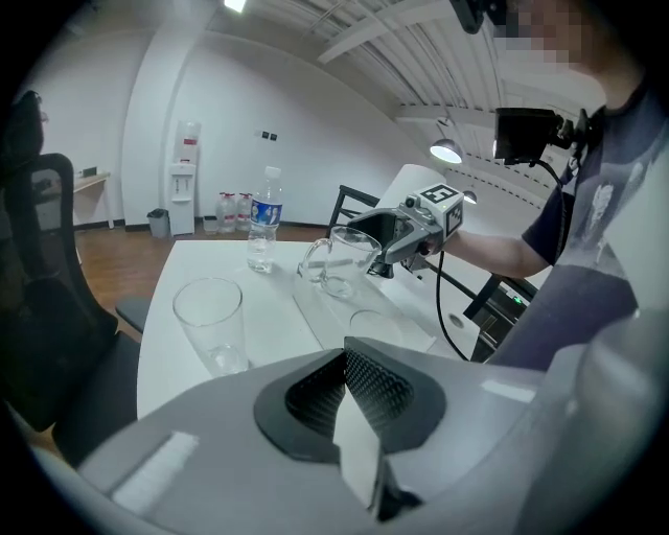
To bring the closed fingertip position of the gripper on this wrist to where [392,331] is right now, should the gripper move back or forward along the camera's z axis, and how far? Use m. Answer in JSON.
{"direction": "forward", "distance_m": 0.116}

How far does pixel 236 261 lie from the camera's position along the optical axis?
13.75 inches

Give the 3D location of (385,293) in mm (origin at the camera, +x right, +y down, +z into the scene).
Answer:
(136, 84, 451)

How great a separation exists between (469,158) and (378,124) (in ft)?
6.966

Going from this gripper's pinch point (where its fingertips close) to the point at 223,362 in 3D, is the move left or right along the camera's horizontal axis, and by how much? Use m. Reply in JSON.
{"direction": "left", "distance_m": 0.122}

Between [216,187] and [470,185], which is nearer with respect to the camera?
[216,187]

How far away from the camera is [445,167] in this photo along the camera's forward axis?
337.7 cm

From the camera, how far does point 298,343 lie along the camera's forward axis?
0.235 metres

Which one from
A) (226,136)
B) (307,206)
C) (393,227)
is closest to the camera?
(393,227)

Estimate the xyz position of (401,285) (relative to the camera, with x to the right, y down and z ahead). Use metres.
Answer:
(0.217, 0.073, 0.521)

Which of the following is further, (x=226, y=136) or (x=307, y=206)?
(x=307, y=206)

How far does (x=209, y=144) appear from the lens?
4.400 ft

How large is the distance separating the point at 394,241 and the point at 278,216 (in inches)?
9.20

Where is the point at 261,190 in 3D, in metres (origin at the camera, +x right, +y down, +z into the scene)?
(-0.150, -0.144, 0.273)

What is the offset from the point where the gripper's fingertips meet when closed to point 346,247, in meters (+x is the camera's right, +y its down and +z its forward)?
(0.002, -0.077, 0.099)

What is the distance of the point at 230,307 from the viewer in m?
0.142

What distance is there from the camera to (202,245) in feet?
1.145

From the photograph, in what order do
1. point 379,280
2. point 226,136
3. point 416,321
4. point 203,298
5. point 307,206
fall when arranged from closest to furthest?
point 203,298 < point 416,321 < point 379,280 < point 226,136 < point 307,206

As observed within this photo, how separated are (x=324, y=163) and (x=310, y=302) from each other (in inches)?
101.06

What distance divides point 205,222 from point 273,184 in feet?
6.595

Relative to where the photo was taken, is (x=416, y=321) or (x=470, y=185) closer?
(x=416, y=321)

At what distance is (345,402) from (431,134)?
4081 mm

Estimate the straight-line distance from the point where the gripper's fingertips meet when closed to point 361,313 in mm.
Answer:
132

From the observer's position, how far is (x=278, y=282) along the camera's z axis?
1.120ft

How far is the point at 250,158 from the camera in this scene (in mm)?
1706

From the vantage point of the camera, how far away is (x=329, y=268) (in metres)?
0.238

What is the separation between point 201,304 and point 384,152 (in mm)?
3369
